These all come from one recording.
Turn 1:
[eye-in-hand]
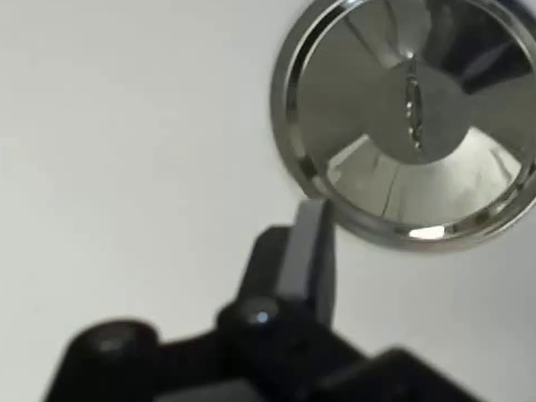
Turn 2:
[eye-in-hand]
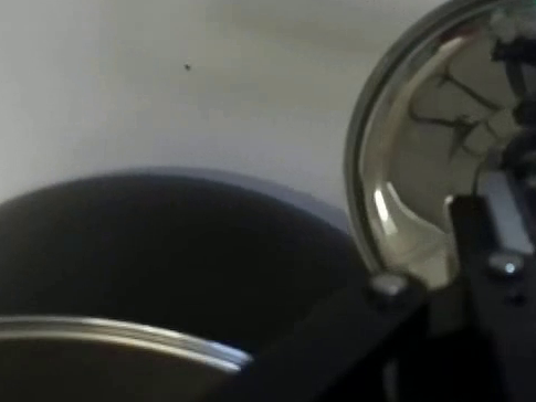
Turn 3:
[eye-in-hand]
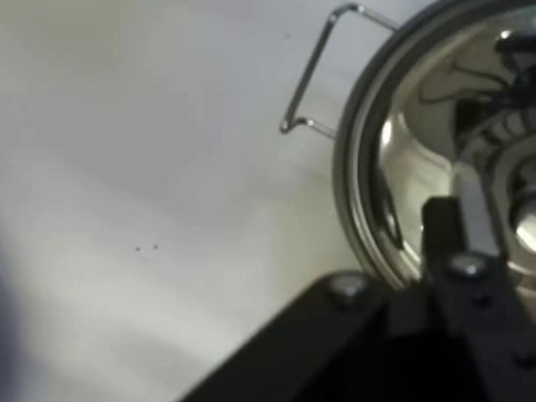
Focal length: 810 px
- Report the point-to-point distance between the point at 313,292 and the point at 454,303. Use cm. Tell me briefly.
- ~2.1 cm
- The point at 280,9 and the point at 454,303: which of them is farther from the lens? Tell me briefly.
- I think the point at 280,9.
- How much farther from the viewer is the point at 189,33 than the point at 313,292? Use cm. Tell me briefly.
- Close to 10.3 cm.
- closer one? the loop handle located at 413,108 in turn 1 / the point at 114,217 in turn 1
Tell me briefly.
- Looks like the loop handle located at 413,108 in turn 1.
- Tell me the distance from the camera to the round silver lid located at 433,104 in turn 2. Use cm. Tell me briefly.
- Approximately 18.0 cm.
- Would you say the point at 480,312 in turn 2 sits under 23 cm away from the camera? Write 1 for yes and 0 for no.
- 1
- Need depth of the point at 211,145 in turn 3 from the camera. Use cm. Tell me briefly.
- The depth is 23.8 cm.
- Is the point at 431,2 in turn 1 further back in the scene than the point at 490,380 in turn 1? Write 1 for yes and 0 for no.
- 0
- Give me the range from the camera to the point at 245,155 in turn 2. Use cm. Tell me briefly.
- About 31.7 cm.
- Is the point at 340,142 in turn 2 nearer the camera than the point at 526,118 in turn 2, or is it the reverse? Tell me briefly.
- That's the point at 526,118 in turn 2.
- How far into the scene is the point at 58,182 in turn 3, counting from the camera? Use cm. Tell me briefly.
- Roughly 25.8 cm from the viewpoint.
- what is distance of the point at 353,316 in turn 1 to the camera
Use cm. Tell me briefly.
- It's roughly 31.0 cm from the lens.
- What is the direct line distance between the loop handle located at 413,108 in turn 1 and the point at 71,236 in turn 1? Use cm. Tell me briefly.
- 14.4 cm or so.
